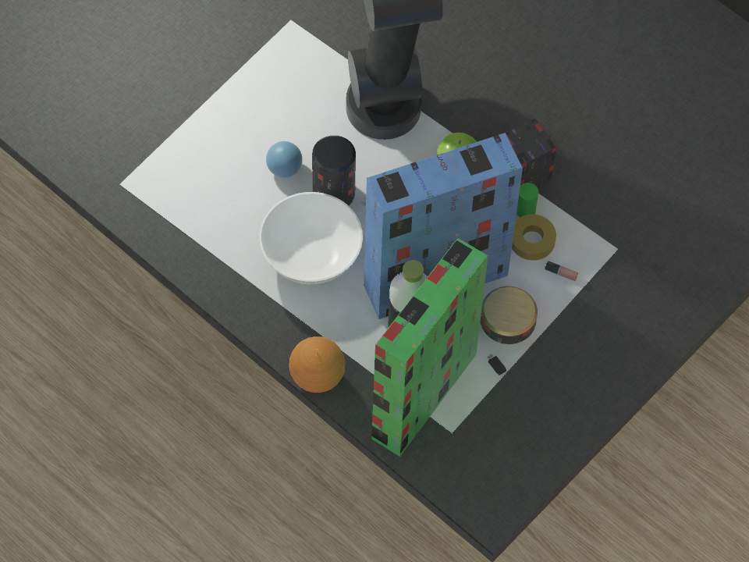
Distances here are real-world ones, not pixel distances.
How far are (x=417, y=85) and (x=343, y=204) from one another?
0.715 feet

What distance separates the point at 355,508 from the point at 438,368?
30.62 inches

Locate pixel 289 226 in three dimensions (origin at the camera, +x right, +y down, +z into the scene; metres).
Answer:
(-0.130, -0.083, 3.620)

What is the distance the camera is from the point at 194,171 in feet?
12.078

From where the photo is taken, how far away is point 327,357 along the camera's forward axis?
11.303ft

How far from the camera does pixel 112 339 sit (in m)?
4.238

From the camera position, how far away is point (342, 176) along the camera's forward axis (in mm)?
3562

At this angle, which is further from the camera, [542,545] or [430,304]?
[542,545]

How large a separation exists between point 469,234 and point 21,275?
116.6 cm

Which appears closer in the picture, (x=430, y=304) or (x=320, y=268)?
(x=430, y=304)

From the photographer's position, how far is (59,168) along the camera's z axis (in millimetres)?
3681

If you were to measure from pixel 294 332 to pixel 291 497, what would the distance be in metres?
0.623

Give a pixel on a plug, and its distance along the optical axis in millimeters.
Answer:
(496, 364), 3519 millimeters

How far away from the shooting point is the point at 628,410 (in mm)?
3494

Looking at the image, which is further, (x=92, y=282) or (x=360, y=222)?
(x=92, y=282)

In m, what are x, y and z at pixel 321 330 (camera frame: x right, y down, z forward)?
(-0.080, 0.075, 3.549)

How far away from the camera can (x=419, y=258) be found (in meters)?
3.441

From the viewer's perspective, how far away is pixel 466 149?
3338 millimetres
